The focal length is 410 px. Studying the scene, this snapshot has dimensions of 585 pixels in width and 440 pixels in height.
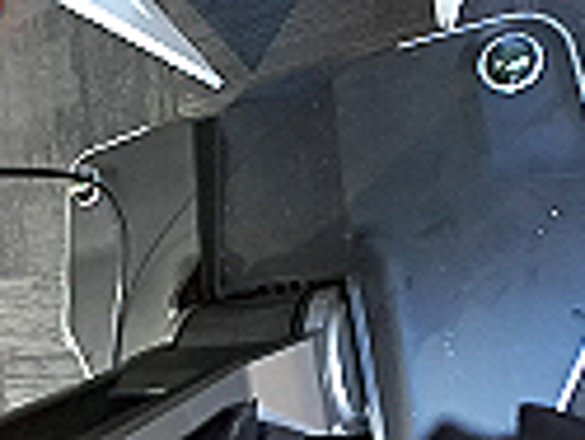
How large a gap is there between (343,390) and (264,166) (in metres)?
0.296

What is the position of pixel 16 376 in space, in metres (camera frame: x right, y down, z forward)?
(-0.705, 0.403, 1.080)

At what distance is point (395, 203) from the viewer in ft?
1.357

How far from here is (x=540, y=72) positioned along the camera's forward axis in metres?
0.367

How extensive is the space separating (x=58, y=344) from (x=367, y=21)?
3.293 ft

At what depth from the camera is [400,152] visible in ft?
1.376

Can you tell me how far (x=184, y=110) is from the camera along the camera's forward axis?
869 mm

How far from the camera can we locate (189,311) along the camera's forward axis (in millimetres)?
429

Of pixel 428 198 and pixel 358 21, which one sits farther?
pixel 358 21

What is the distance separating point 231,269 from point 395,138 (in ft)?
0.822

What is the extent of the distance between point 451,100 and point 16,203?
107.9cm

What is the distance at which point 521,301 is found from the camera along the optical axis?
35.4 centimetres

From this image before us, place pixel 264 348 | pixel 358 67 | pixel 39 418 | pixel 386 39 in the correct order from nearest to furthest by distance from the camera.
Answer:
pixel 39 418 < pixel 264 348 < pixel 358 67 < pixel 386 39

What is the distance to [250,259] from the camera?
503mm

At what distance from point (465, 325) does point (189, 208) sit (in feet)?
1.136

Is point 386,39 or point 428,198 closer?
point 428,198

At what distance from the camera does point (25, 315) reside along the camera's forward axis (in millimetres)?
1062

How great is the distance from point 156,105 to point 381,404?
76.4 cm

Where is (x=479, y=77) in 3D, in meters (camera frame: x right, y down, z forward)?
(0.185, -0.141, 0.393)

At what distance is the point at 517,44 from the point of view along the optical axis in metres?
0.369

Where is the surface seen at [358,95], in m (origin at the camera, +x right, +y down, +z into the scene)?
(0.073, -0.137, 0.450)

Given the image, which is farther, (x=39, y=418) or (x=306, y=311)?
(x=306, y=311)

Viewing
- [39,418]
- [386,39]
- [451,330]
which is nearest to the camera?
[39,418]
